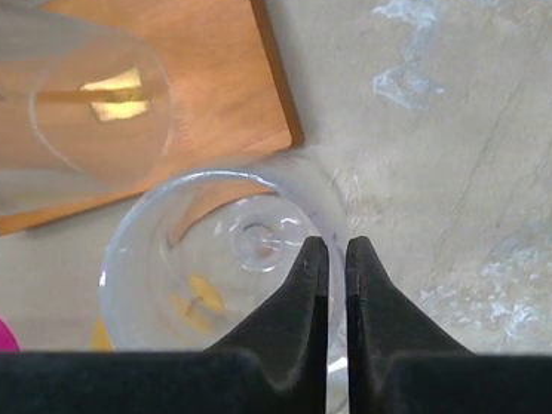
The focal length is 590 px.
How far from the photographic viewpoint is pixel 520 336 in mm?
294

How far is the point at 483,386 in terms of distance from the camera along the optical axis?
33 mm

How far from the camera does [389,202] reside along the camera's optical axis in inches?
12.12

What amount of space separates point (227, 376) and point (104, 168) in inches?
12.40

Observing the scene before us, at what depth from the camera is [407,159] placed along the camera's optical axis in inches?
11.80

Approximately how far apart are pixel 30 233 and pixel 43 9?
0.147 m

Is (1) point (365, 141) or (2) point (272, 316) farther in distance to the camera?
(1) point (365, 141)

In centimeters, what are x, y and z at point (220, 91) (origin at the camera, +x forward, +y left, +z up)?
(31.2, 2.9, 6.1)

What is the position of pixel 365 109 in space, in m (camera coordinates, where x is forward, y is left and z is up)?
(0.304, -0.047, 0.052)

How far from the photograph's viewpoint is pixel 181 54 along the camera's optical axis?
31.7 centimetres

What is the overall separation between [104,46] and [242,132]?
0.089 meters

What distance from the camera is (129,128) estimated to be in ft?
1.067

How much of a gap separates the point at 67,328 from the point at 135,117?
167 millimetres

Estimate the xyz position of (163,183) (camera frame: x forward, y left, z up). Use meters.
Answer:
(0.187, 0.035, 0.008)

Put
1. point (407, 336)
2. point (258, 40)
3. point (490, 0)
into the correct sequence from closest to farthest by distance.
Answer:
1. point (407, 336)
2. point (490, 0)
3. point (258, 40)

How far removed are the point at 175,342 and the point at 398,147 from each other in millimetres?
165

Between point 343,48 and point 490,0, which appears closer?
point 490,0

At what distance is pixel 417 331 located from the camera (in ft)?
0.280

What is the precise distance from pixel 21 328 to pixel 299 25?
0.932ft

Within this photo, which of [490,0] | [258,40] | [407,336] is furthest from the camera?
[258,40]

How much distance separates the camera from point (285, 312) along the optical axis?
0.096 m

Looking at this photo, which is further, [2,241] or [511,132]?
[2,241]

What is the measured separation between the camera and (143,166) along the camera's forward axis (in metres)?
0.337
